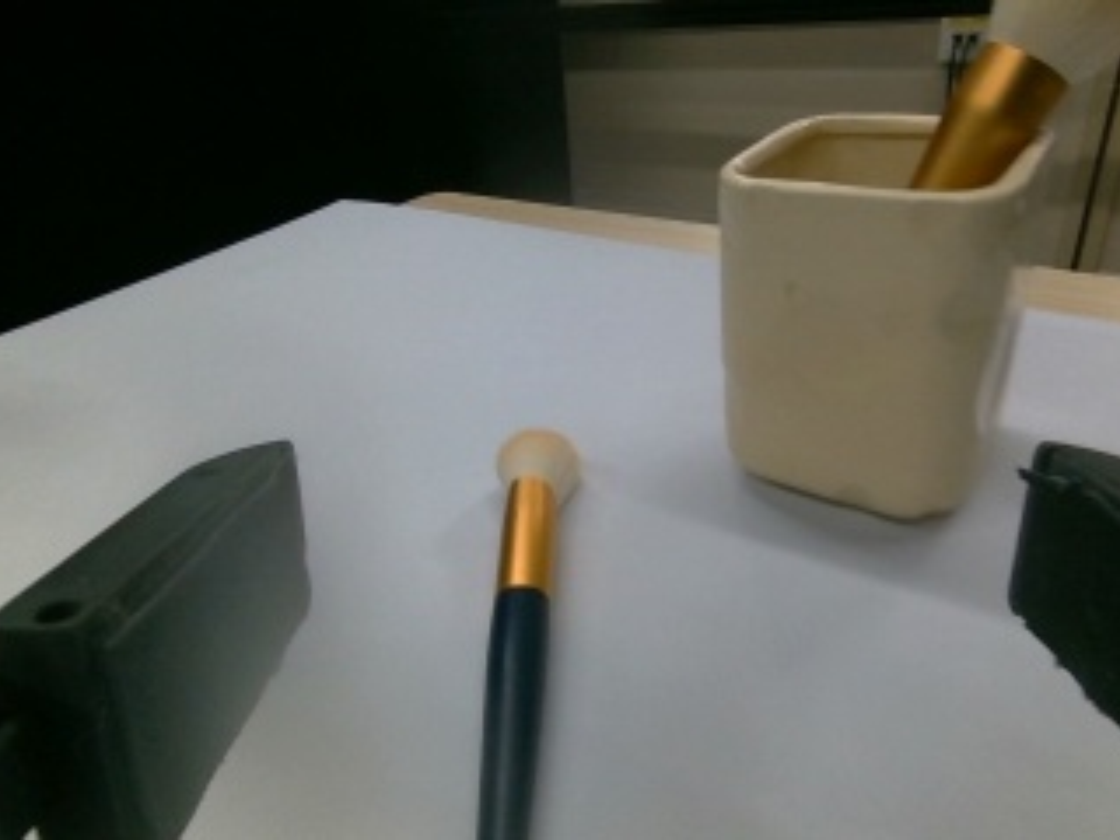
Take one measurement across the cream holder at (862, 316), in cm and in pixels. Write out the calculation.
Real size: about 12.9 cm
Opposite edges: (836, 497), (895, 117)
Apparent size = sqrt((895 - 836)^2 + (497 - 117)^2) = 385 px
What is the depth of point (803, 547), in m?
0.241
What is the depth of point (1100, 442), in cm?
26.6
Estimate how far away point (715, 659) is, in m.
0.209
